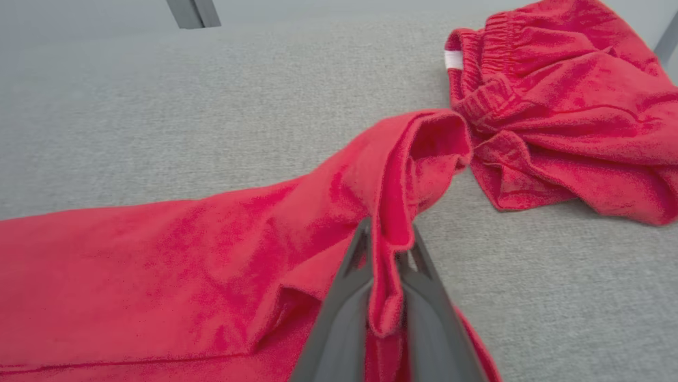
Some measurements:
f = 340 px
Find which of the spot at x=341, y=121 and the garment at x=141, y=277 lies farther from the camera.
The spot at x=341, y=121.
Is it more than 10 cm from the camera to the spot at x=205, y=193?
Yes.
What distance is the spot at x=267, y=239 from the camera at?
16.4 cm.
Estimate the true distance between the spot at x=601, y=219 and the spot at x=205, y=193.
22.5 cm.
